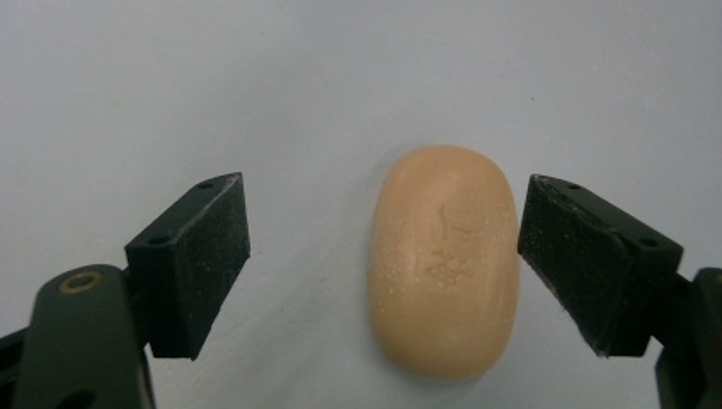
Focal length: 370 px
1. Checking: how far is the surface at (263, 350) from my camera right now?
5.9 in.
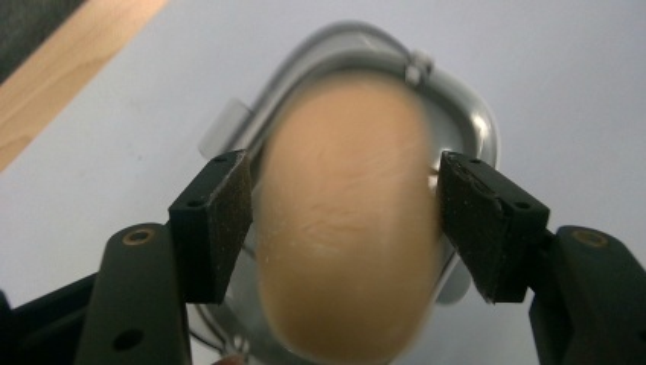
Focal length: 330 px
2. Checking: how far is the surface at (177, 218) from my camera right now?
2.7 in.
